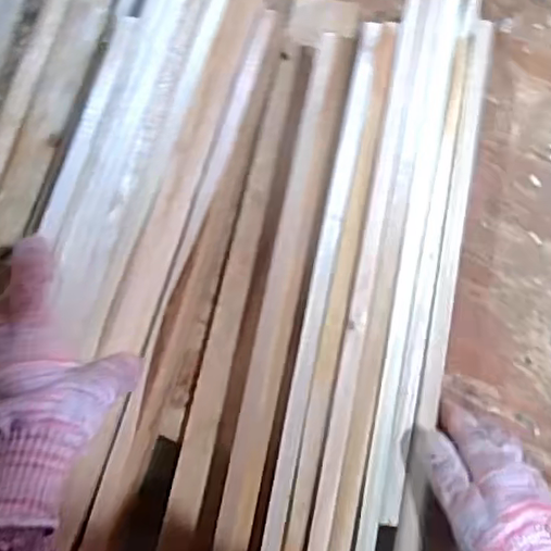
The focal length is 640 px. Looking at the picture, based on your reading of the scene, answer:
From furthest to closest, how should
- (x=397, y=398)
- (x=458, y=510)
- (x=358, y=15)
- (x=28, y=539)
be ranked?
(x=358, y=15) > (x=397, y=398) > (x=458, y=510) > (x=28, y=539)

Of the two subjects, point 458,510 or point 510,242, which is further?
point 510,242

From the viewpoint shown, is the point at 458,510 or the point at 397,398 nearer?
the point at 458,510

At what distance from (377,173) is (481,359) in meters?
0.19

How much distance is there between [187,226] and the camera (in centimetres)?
53.5

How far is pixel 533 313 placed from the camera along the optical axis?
21.36 inches

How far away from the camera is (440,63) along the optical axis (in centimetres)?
49.4

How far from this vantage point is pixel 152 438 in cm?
58.4

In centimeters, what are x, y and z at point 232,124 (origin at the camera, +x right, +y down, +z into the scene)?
(-3.5, -12.8, 53.0)

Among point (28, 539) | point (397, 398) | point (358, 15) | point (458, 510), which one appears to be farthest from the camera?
point (358, 15)

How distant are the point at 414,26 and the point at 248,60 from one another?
0.471ft

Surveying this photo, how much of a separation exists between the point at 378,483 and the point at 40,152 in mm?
398

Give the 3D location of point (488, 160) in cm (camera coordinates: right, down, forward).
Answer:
(19.3, -10.4, 54.9)

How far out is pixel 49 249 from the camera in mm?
473

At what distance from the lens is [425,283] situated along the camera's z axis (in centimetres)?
50.3

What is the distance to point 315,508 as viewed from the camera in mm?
523

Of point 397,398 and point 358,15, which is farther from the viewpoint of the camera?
point 358,15

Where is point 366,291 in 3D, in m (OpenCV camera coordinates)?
(0.074, 0.011, 0.511)

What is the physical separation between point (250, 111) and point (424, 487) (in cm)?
33.9

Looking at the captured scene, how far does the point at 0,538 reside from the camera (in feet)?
1.30

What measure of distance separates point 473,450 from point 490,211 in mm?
198

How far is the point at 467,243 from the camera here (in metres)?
0.56

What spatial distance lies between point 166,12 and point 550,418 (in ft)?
1.49
